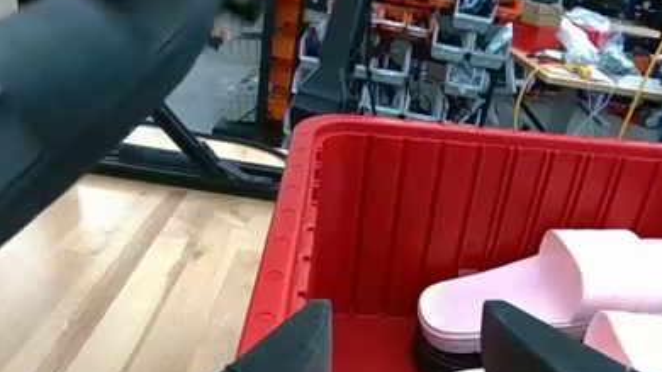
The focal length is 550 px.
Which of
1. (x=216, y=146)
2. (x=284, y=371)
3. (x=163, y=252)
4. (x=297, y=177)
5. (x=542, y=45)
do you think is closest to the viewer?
(x=284, y=371)

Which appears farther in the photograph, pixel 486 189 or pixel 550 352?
pixel 486 189

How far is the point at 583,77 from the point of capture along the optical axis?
2184 millimetres

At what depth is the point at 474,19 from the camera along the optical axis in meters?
2.145

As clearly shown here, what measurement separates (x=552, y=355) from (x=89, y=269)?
0.571 metres

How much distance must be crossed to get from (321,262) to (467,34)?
1885 millimetres

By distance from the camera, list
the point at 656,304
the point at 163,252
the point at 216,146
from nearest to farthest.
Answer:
the point at 656,304 → the point at 163,252 → the point at 216,146

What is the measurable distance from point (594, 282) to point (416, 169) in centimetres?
17.9

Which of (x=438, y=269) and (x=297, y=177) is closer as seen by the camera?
(x=297, y=177)

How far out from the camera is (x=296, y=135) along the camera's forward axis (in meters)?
0.425

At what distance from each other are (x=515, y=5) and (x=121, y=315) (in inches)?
83.10

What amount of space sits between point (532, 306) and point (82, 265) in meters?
0.447

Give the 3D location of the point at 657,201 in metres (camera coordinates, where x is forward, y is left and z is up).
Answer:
(0.513, -0.314, -0.015)

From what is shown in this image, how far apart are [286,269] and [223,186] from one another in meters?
0.504

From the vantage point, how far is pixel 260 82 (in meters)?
2.752

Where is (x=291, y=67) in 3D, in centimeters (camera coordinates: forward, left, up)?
(261.5, 18.3, 54.8)

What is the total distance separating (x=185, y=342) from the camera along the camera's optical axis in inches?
19.38

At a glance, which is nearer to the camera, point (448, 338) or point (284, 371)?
point (284, 371)

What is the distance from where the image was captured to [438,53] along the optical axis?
220.3 centimetres

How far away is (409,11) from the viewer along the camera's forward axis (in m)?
2.201

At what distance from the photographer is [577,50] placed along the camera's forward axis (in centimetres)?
237.8

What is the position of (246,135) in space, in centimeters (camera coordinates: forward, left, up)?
(289.2, 43.2, 25.8)

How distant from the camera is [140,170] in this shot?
75.0 centimetres
